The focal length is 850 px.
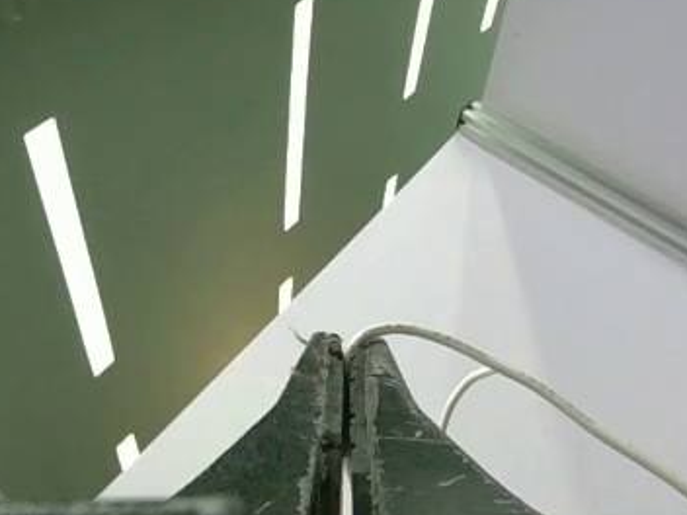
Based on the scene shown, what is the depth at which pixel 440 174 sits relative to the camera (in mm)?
995

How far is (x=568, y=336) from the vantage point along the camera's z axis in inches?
34.39

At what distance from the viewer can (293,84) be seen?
133.0 centimetres

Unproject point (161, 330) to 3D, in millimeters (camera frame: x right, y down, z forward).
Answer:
(-221, 89, 1026)

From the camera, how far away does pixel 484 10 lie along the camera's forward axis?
1.513 metres

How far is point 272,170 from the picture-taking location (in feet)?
3.984

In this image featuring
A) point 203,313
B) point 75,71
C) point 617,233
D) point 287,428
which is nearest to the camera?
point 287,428

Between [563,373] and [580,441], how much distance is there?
0.075 metres

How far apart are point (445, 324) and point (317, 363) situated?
0.748 metres

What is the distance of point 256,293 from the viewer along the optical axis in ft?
3.555

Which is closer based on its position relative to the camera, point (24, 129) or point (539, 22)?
point (539, 22)

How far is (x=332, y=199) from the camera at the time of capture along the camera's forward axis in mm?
1198

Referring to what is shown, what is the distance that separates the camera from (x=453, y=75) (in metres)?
1.396

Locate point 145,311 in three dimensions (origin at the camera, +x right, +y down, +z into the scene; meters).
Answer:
(-0.243, 0.066, 1.039)

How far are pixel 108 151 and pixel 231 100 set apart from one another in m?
0.208

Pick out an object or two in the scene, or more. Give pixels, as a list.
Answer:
- cable (533, 385)

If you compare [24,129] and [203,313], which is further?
[24,129]

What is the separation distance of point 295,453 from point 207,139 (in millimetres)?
1169
